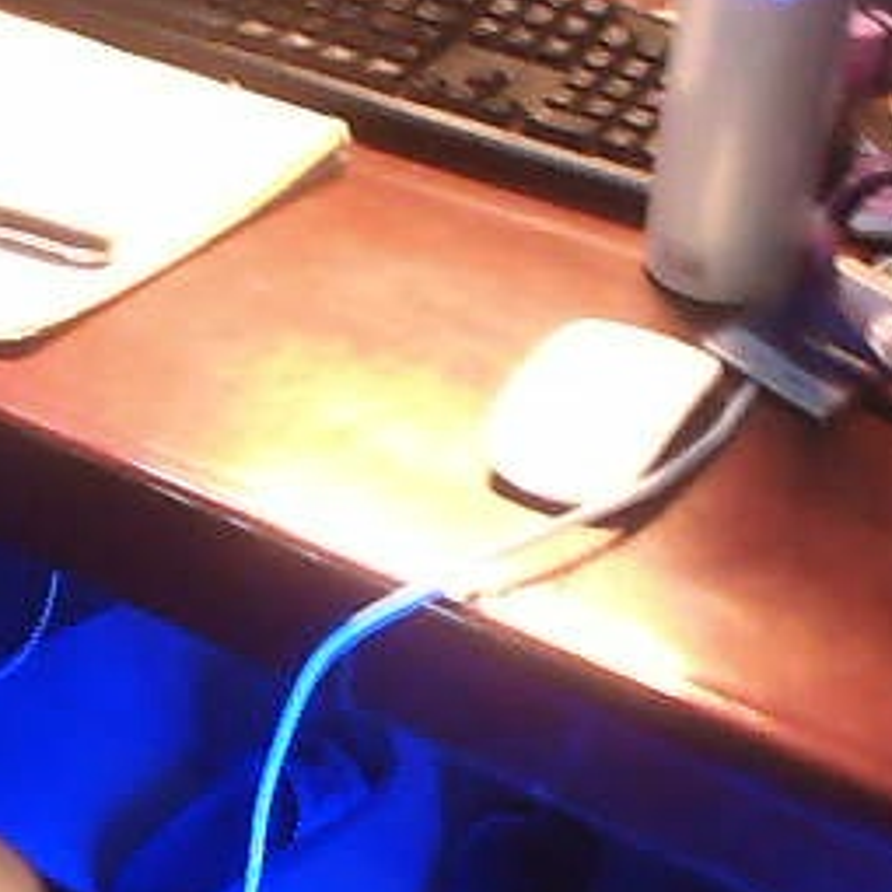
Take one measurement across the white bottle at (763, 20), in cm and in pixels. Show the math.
Real size ≈ 6.3 cm
Endpoints: (675, 9), (845, 31)
Apparent size = √((845 − 675)² + (31 − 9)²) = 171 px
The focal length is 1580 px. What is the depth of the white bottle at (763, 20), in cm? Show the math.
Depth = focal length × real size / apparent size = 1580 × 6.3 / 171 = 58.2 cm
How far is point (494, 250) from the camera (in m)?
0.667
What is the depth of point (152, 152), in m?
0.691
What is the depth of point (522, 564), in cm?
50.2
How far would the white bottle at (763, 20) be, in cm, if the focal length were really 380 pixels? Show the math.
Depth = focal length × real size / apparent size = 380 × 6.3 / 171 = 14.0 cm
